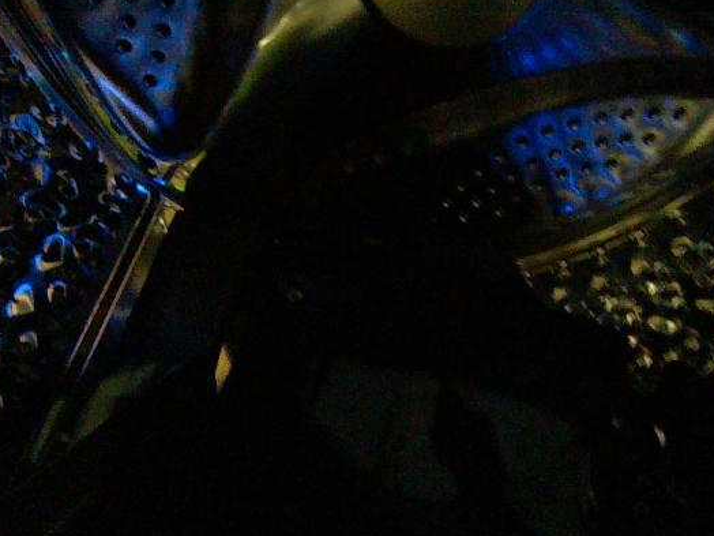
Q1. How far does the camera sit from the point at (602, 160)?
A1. 37.5 cm

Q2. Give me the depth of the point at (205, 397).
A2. 9.6 cm

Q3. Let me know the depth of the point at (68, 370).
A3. 28.7 cm

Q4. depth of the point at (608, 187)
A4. 38.3 cm

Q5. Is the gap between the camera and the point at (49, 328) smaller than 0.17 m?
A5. no

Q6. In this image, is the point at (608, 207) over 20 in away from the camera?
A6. no

